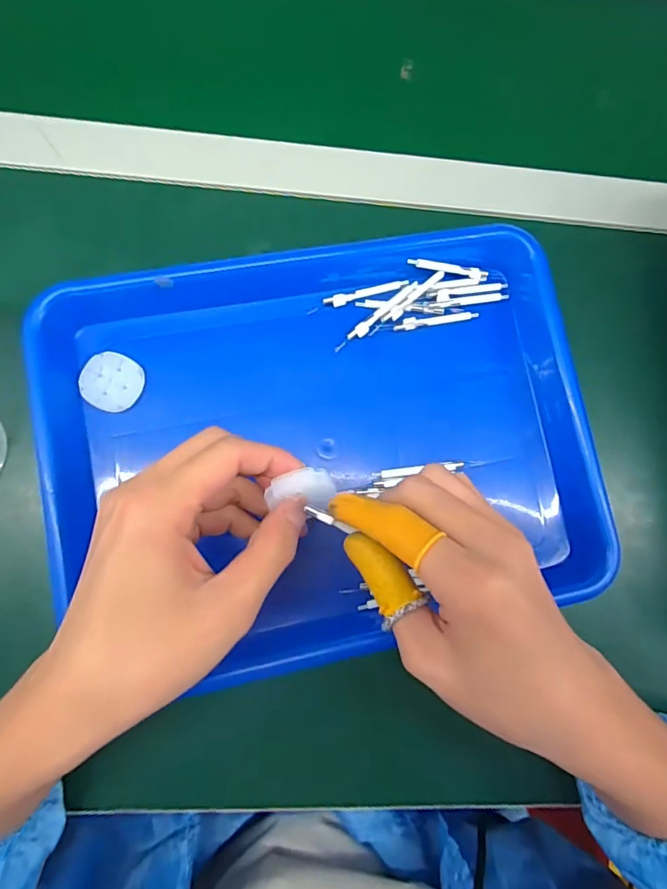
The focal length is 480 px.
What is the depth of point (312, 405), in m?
0.283
